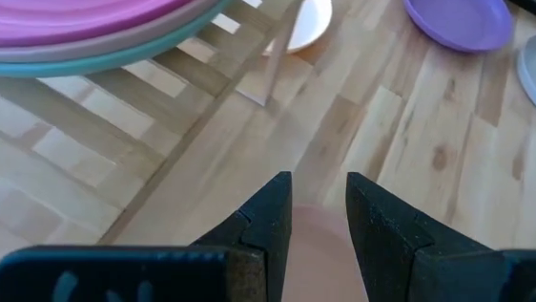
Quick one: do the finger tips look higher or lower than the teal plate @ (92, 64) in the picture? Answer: Lower
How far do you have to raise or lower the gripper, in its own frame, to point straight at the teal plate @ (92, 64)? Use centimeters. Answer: 3.8 centimeters up
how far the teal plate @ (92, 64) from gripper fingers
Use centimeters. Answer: Around 10.9 centimeters
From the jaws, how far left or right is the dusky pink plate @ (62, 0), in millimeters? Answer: 111 millimeters left
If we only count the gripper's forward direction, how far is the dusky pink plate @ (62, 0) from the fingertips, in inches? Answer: Around 1.8 inches
